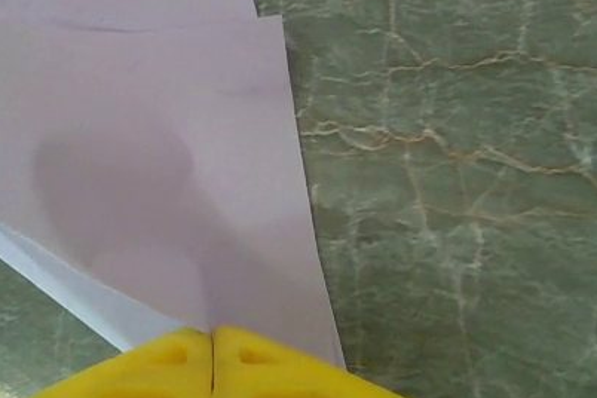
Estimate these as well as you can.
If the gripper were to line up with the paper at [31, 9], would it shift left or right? left
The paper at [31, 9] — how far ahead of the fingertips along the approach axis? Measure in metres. 0.059
